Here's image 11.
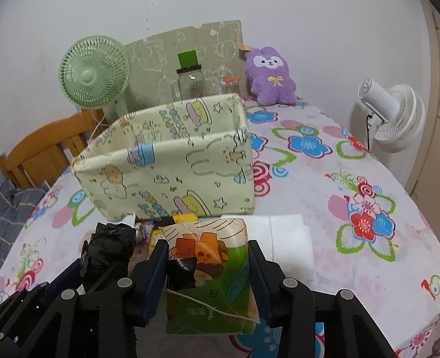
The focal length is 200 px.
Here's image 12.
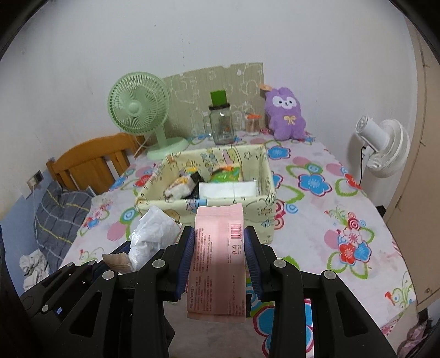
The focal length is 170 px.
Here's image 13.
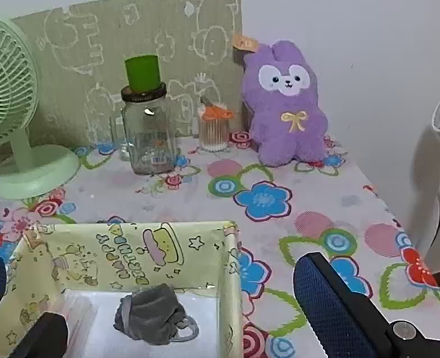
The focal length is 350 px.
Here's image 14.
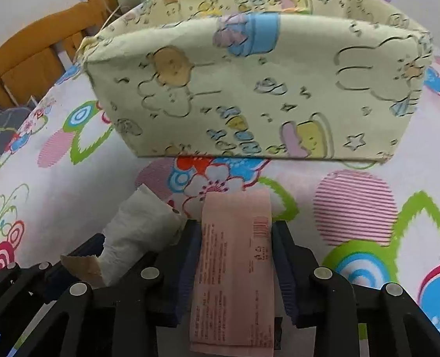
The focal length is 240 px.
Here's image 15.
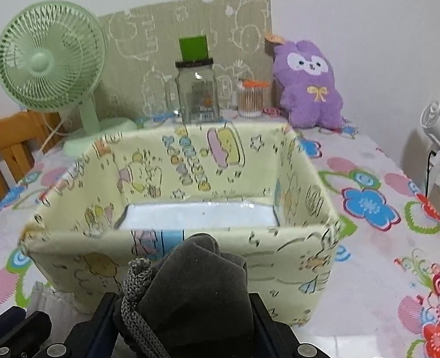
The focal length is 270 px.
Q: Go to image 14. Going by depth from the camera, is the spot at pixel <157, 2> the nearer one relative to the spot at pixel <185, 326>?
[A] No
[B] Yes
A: A
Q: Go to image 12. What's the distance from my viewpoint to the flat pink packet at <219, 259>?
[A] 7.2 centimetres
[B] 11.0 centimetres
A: B
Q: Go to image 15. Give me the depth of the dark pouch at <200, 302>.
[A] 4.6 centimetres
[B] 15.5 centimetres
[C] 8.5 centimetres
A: C
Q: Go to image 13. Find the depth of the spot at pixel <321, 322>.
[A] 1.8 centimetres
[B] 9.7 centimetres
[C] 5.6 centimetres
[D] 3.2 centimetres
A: B
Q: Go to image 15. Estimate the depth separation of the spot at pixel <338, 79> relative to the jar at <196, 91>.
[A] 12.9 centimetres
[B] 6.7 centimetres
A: A
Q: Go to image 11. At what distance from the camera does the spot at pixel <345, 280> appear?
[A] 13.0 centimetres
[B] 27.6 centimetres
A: A
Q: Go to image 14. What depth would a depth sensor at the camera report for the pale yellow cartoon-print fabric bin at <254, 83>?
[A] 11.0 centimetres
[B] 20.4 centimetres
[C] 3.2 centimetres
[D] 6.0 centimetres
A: A
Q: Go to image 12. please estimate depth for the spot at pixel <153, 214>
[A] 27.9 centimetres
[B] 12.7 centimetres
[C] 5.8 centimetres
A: B
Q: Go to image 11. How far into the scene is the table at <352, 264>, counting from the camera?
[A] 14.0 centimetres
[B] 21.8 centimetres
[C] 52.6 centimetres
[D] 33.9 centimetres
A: A
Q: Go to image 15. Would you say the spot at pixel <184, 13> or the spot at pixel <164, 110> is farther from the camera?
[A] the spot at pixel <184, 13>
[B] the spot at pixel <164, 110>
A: B
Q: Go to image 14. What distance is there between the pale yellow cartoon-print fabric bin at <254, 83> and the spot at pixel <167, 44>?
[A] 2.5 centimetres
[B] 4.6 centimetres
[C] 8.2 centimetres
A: B
